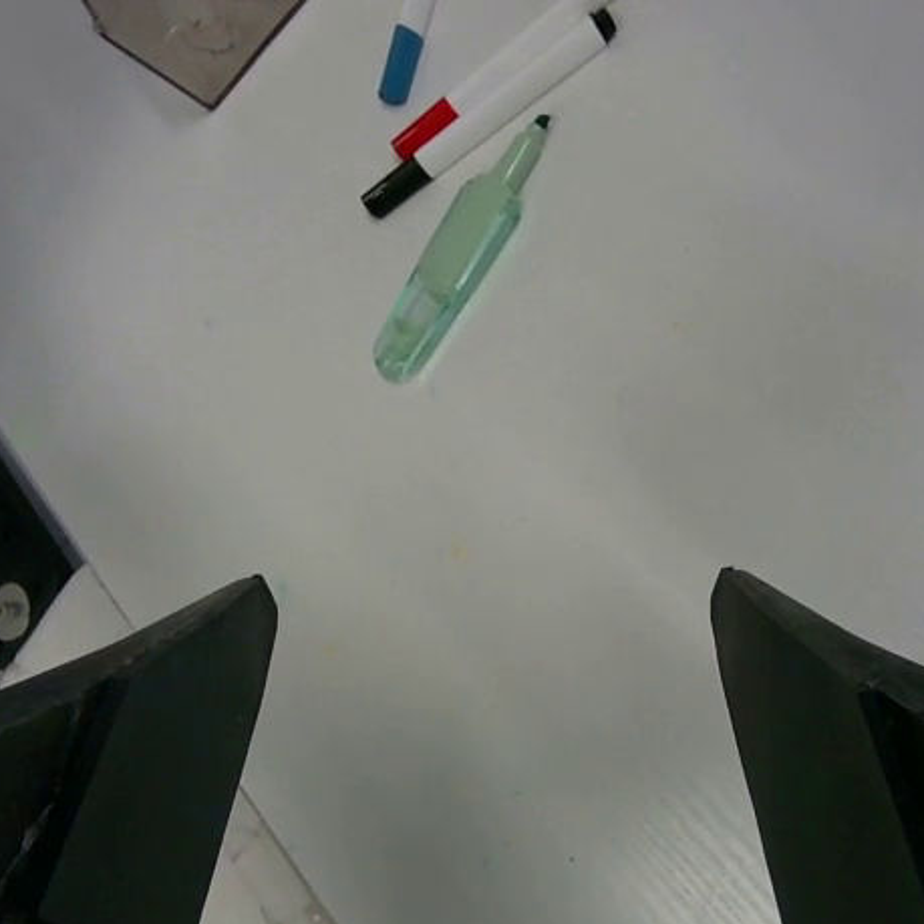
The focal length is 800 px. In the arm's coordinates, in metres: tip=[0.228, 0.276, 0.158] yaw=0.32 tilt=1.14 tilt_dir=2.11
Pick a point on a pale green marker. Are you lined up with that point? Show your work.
Pale green marker: pixel (482, 220)
Going straight down, the gripper lands at: (674, 621)
Gap right in the image ≈ -0.062 m
Gap up in the image ≈ 0.154 m
Image right, in the arm's axes = (cos(yaw), sin(yaw)) = (cos(0.32), sin(0.32)) = (0.949, 0.315)
Image up, in the arm's axes = (-sin(yaw), cos(yaw)) = (-0.315, 0.949)
Move = gap right × image right + gap up × image up = -0.062 × (0.949, 0.315) + 0.154 × (-0.315, 0.949) = (-0.107, 0.127) m
Target = tip + move = (0.228, 0.276) + (-0.107, 0.127) = (0.121, 0.403) m
Length of the move = √((-0.107)² + 0.127²) = 0.166 m
Lined up (within 0.02 m)? 0.166 ≥ 0.02, so no
